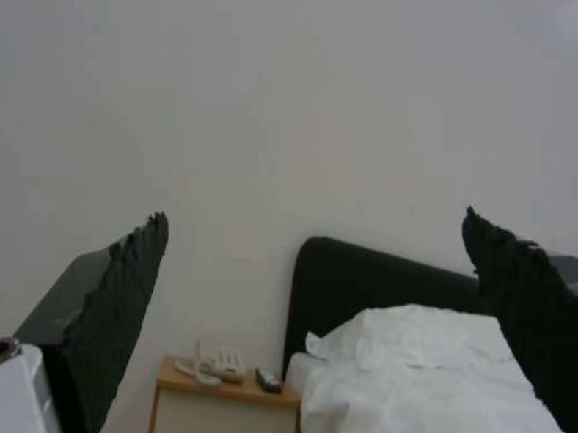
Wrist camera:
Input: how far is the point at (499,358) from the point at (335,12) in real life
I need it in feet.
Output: 3.6
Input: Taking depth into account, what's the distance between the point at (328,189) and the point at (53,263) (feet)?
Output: 3.2
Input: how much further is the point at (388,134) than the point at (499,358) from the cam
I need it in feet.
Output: 1.7
